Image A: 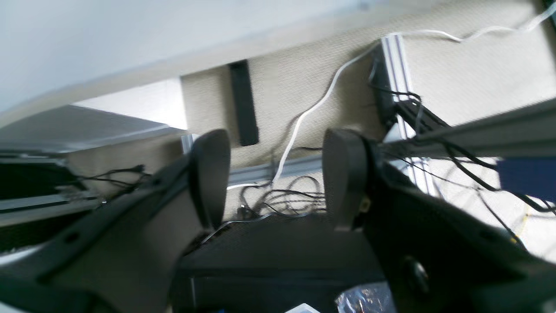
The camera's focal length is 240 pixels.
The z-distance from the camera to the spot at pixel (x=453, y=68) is 543 mm.
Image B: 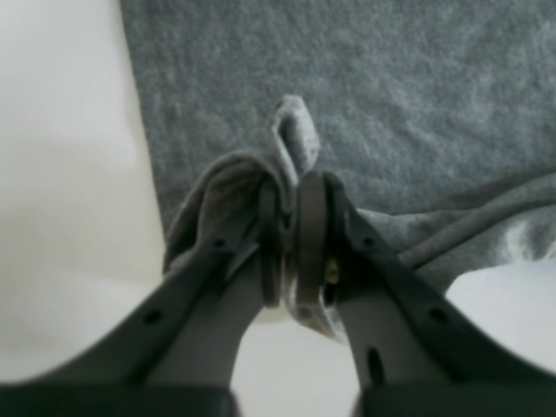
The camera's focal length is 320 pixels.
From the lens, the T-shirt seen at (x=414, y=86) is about 175 mm away.
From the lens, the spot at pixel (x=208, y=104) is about 177 mm away.
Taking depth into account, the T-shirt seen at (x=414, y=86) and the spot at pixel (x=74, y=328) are 243 mm apart.
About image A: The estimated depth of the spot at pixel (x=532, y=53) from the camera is 507 mm.
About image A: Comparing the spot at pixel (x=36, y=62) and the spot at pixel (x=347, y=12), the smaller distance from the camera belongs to the spot at pixel (x=347, y=12).
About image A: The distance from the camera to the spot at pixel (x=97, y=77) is 181 mm.
